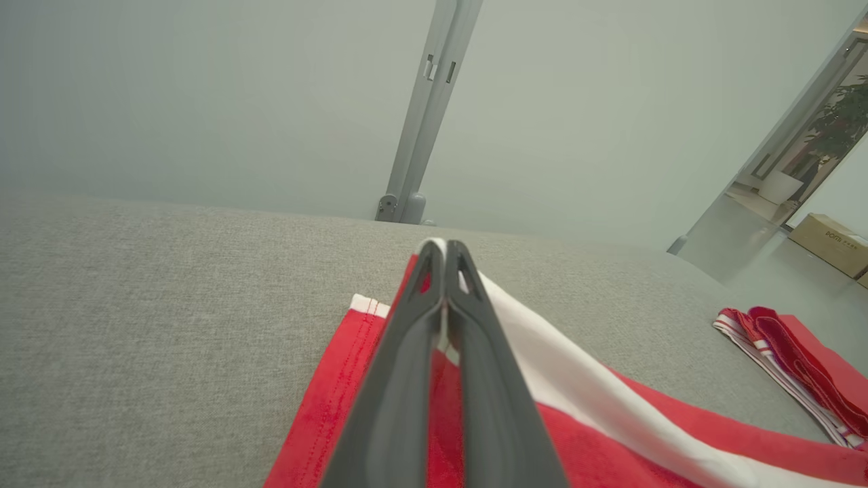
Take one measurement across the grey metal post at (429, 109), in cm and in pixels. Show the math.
Physical size ≈ 6.9 cm
Edge pixels: (409, 104), (444, 114)
Apparent size = √((444 − 409)² + (114 − 104)²) = 36 px
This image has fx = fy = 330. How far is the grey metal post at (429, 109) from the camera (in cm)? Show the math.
Distance = focal length × physical size ÷ apparent size = 330 × 6.9 ÷ 36 = 63.2 cm
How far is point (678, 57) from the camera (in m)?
0.685
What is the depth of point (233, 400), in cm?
15.5
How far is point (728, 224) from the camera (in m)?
2.937
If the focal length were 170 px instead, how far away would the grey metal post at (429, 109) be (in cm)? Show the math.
Distance = focal length × physical size ÷ apparent size = 170 × 6.9 ÷ 36 = 32.6 cm
